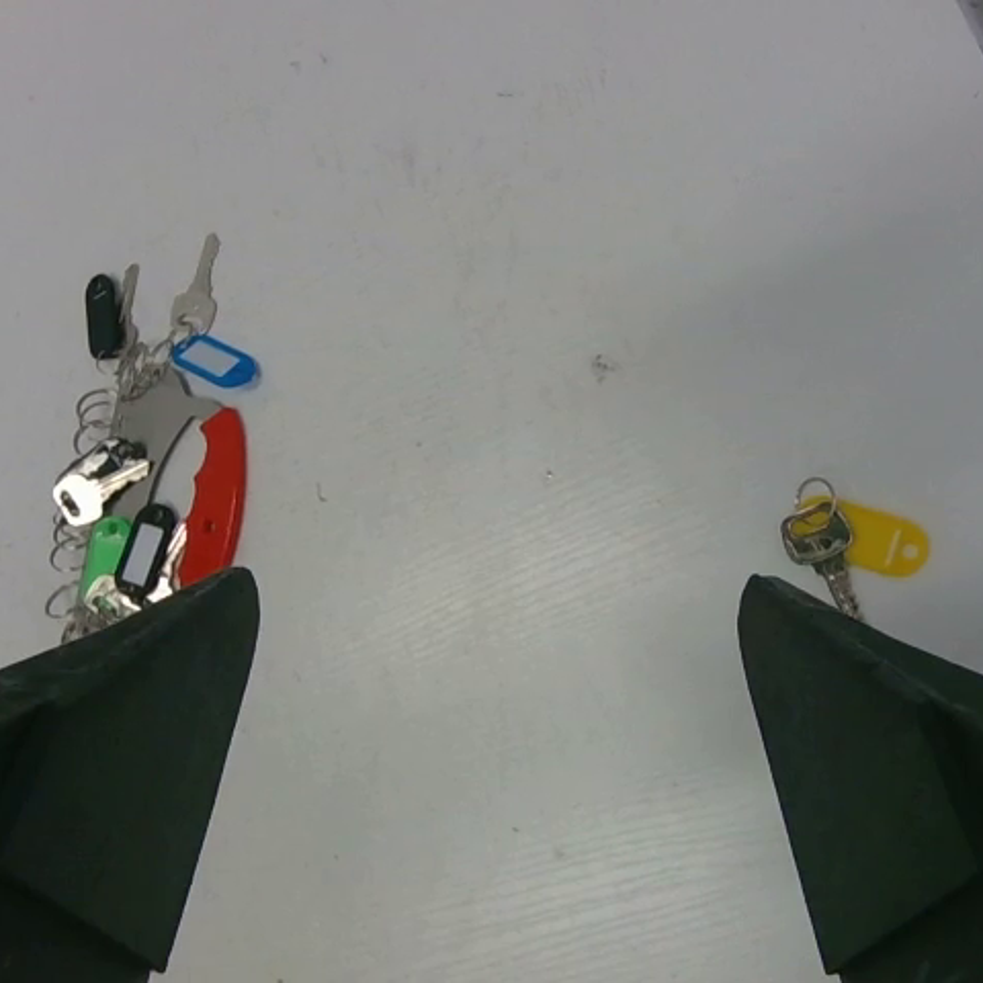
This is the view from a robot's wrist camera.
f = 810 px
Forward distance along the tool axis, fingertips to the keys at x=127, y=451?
around 0.200 metres

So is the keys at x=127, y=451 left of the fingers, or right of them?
left

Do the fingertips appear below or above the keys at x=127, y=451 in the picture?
below

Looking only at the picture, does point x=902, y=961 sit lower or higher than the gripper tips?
lower

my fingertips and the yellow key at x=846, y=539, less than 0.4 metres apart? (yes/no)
yes

